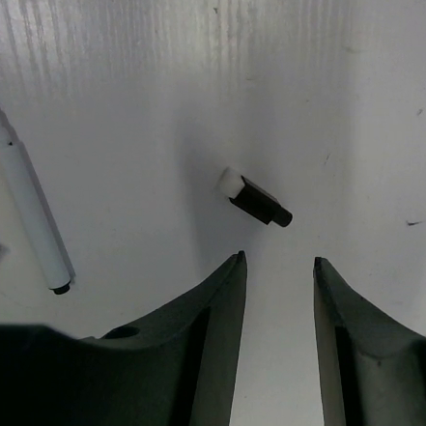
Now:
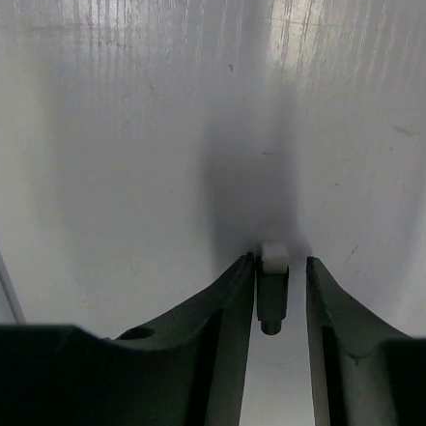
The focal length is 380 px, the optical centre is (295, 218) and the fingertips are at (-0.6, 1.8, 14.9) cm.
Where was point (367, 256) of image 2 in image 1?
[339, 161]
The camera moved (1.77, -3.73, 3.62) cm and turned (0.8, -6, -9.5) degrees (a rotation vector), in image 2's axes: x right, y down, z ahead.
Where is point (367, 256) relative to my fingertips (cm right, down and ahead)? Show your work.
In image 1: (339, 161)
Lens distortion: small
Without the rotation = (339, 161) rotated by (-0.8, 6, 9.5) degrees = (388, 177)
Disparity in y = 177 - 256 = -79 px
Pixels from centre = 177 - 218 = -41 px
Depth = (focal length * move down - pixels from centre * move ahead) / disparity = (380 * (-3.73) - (-41) * 3.62) / (-79) = (-1417.4 - (-148.42)) / (-79) = -1268.98 / (-79) = 16.1 cm
Right of the camera = (x - centre x) * depth / focal length = (367 - 295) * 16.1 / 380 = 3.1 cm
Down from the camera = (y - centre y) * depth / focal length = (256 - 218) * 16.1 / 380 = 1.6 cm
From the fingertips = (right, down, depth) - fingertips = (3.1, 1.6, 16.1) - (-0.6, 1.8, 14.9) = (3.7, -0.2, 1.2) cm
Would the fingertips close on that exact spot? maybe
